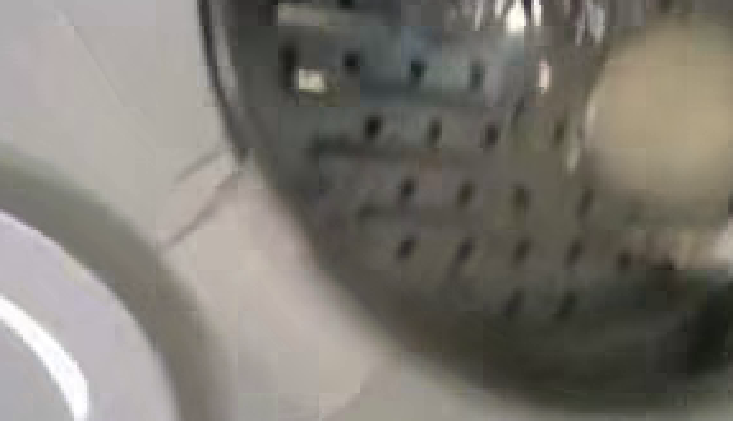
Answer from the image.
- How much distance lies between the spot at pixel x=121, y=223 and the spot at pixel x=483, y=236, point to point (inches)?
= 8.1
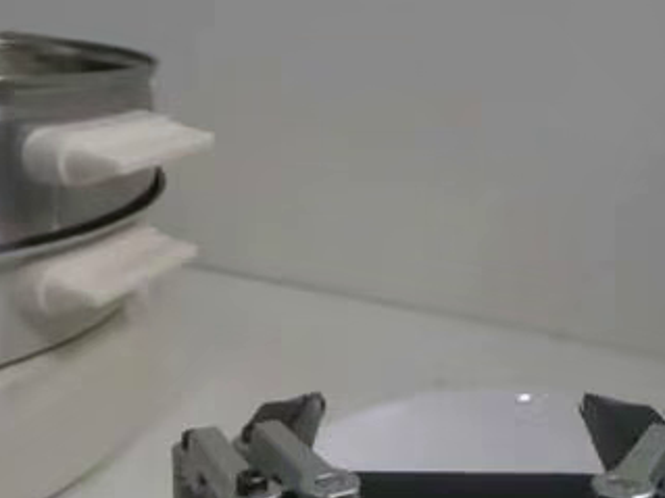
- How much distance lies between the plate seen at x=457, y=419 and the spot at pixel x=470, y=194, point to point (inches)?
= 8.6
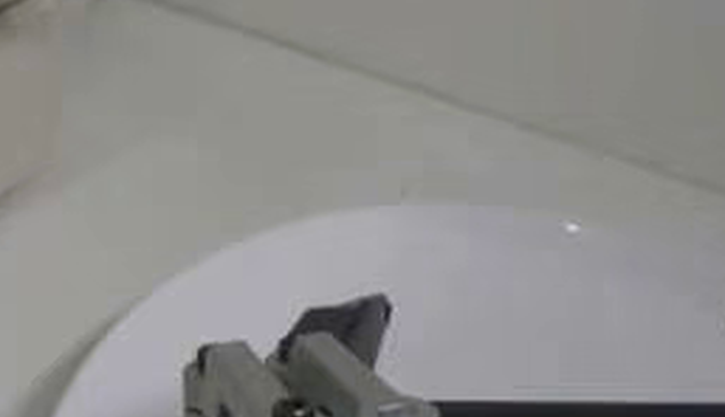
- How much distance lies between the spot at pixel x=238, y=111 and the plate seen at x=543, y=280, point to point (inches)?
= 8.3
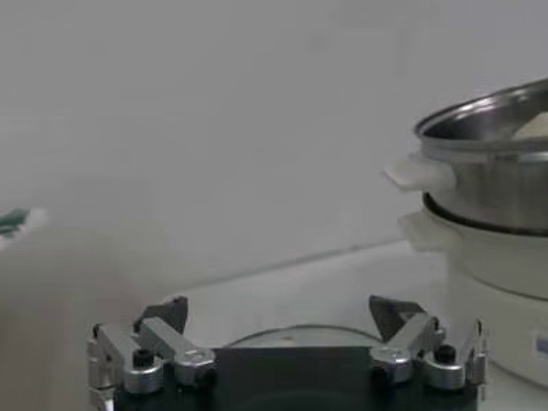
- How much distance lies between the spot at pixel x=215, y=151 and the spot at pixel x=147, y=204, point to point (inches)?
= 5.6
